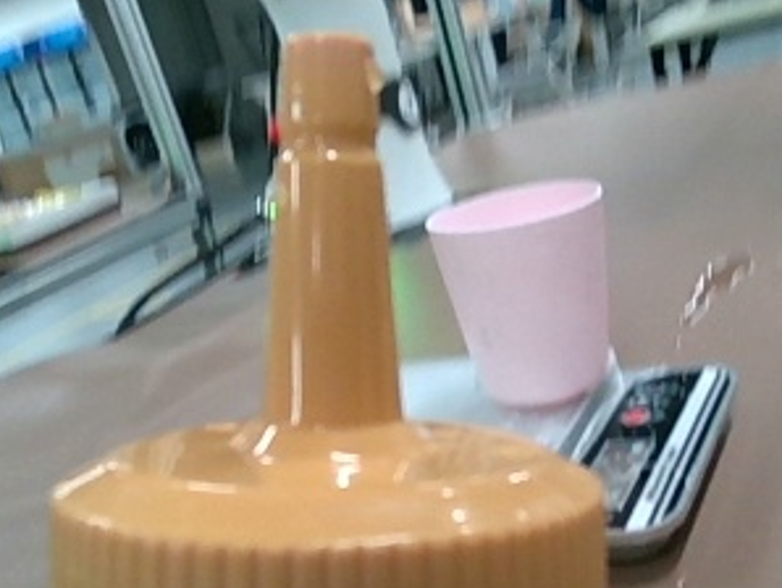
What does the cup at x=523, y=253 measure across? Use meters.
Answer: 0.064m
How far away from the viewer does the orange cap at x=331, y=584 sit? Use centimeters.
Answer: 8.0cm
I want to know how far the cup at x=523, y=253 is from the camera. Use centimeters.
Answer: 40.0cm
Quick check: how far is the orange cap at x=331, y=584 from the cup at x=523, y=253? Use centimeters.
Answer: 33.1cm
